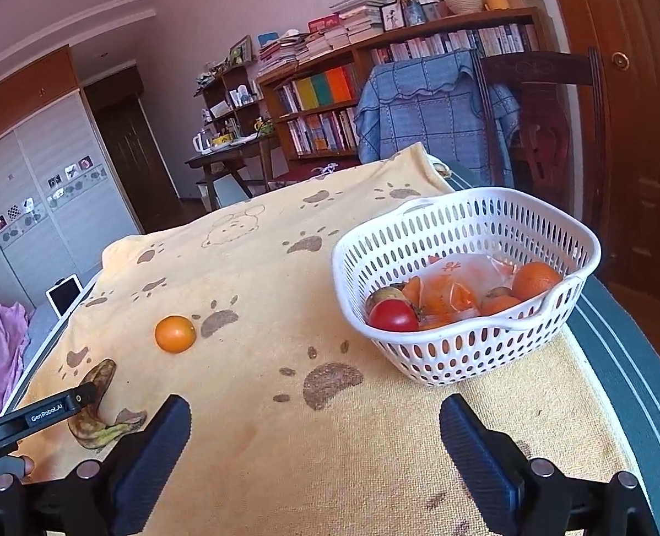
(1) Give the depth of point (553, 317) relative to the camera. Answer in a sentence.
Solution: From where the picture was taken, point (553, 317) is about 6.2 inches away.
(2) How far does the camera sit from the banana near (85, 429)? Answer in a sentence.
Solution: The banana near (85, 429) has a depth from the camera of 8.6 inches.
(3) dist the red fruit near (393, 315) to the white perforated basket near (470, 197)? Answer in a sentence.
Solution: The white perforated basket near (470, 197) lies at a distance from the red fruit near (393, 315) of about 5.9 inches.
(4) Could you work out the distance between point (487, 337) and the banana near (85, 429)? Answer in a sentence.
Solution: The segment joining point (487, 337) and the banana near (85, 429) has a length of 12.7 inches.
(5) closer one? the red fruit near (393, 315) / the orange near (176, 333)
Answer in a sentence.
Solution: Of the red fruit near (393, 315) and the orange near (176, 333), the camera is closer to the red fruit.
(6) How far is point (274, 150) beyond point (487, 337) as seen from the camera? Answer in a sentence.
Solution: Compared with point (487, 337), point (274, 150) is farther from the lens by 79.1 inches.
